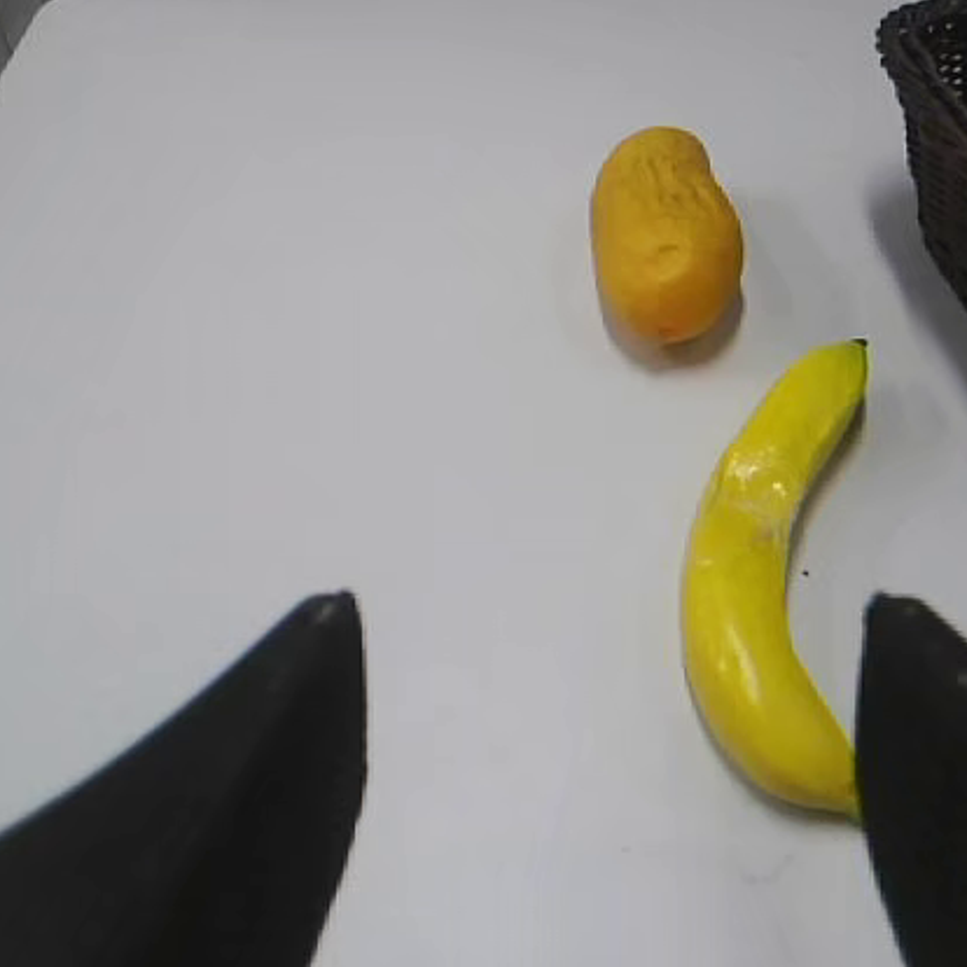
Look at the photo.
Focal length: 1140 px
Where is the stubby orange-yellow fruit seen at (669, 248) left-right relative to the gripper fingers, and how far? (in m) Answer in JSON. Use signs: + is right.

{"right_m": 0.027}

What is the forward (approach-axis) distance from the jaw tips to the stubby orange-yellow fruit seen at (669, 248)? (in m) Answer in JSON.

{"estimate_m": 0.340}

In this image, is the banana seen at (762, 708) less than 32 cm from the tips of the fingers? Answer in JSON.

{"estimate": true}

